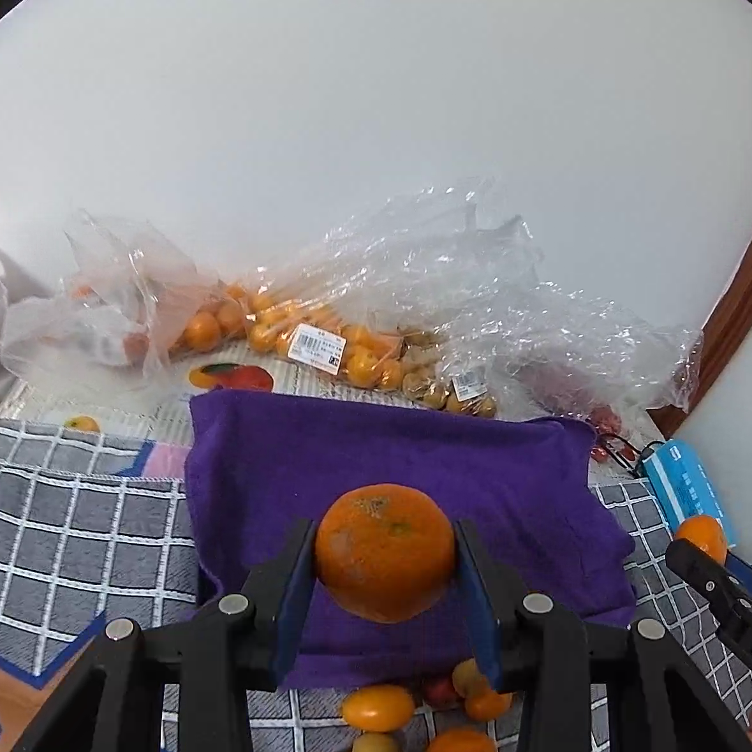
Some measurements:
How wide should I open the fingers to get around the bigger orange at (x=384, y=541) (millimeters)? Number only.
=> 38
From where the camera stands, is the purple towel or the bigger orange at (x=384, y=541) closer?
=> bigger orange
